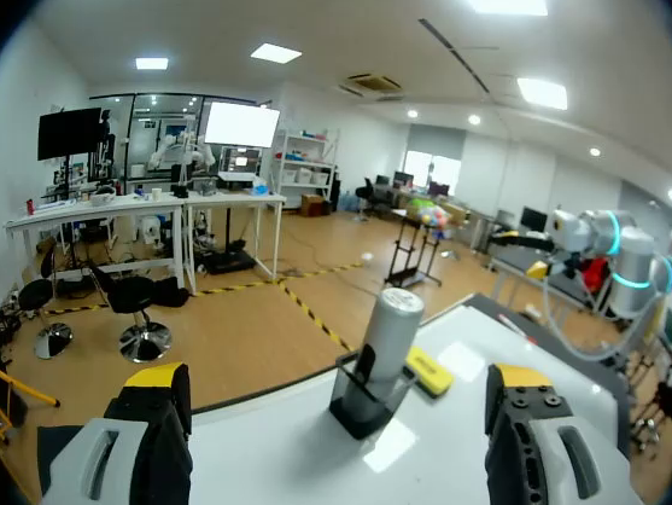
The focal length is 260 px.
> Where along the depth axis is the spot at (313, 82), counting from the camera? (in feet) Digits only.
13.0
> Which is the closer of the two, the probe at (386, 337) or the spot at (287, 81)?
probe at (386, 337)
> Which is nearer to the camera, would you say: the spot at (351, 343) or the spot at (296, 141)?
spot at (351, 343)
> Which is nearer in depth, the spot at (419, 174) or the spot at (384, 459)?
spot at (384, 459)
